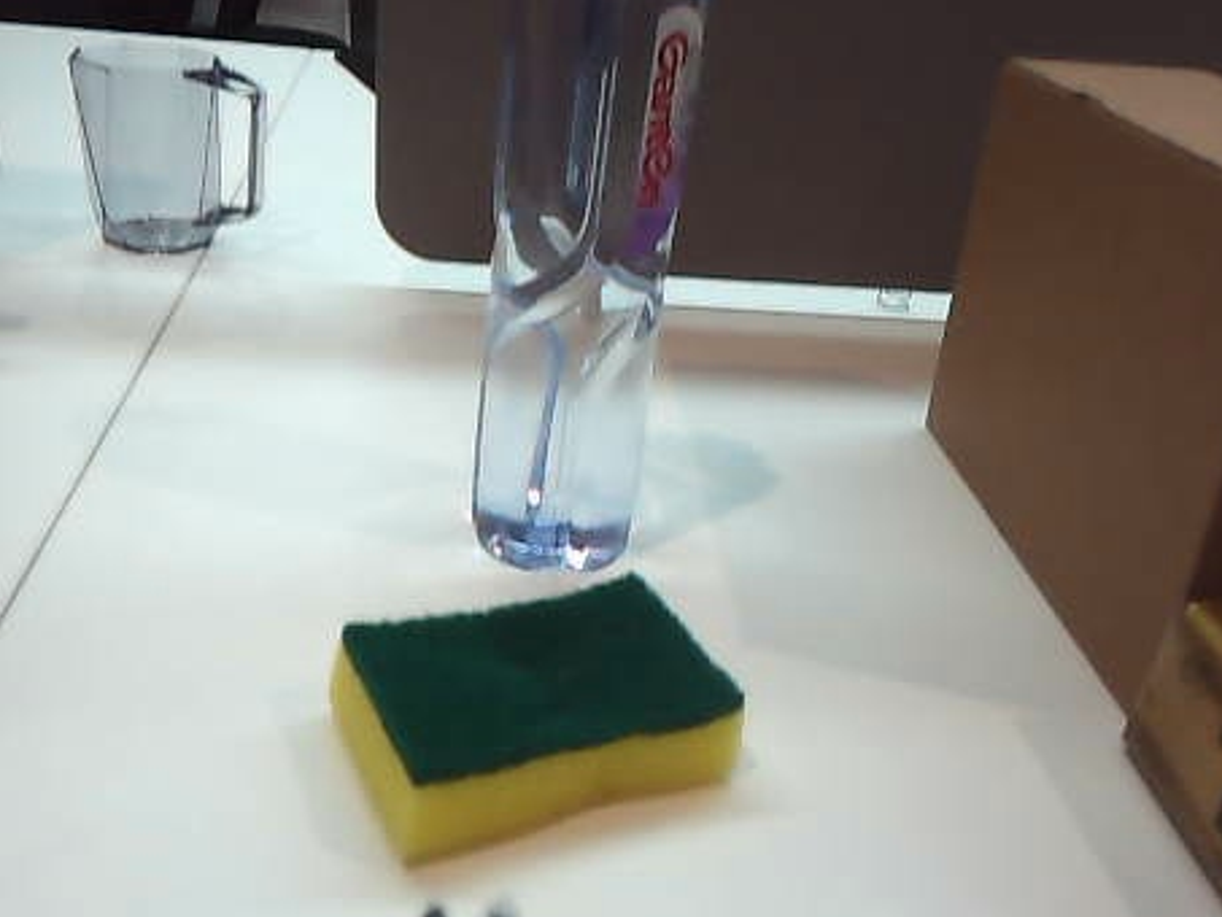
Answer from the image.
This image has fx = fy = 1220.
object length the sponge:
10.8 centimetres
